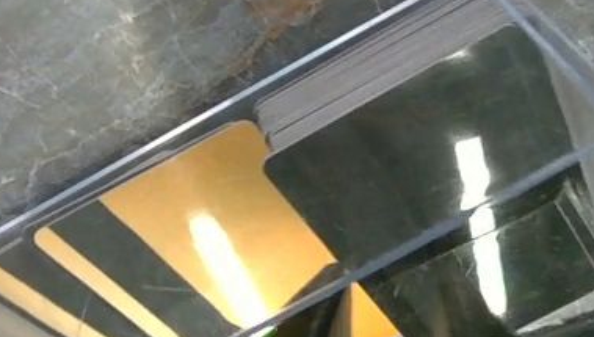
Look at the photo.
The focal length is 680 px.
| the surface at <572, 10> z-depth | 14.6 cm |
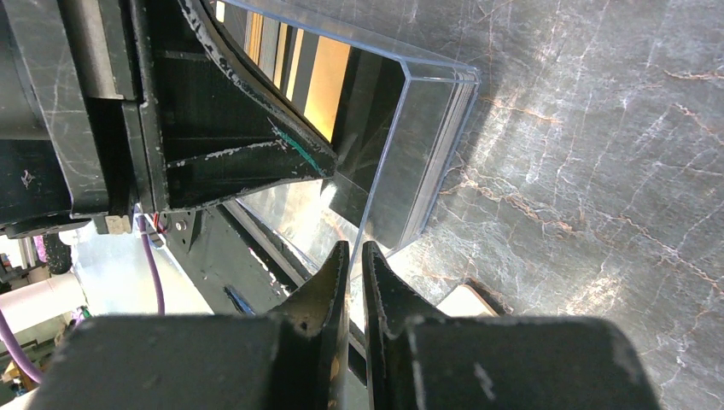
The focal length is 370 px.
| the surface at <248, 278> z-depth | 32.2 cm |
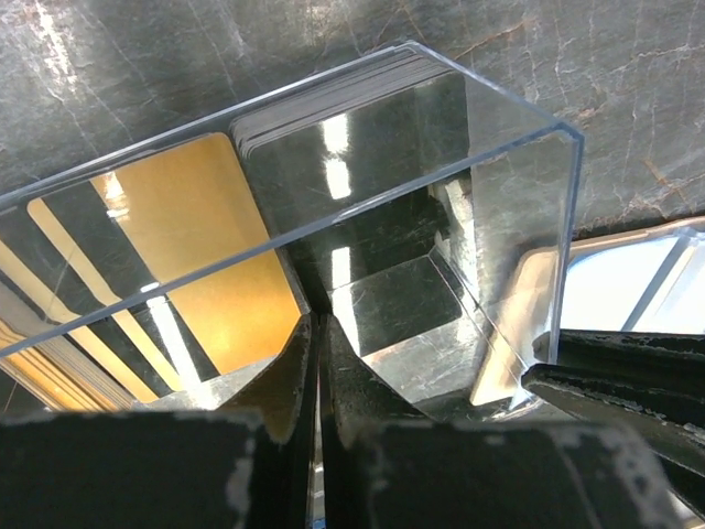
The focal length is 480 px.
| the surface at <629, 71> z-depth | 15.9 cm |
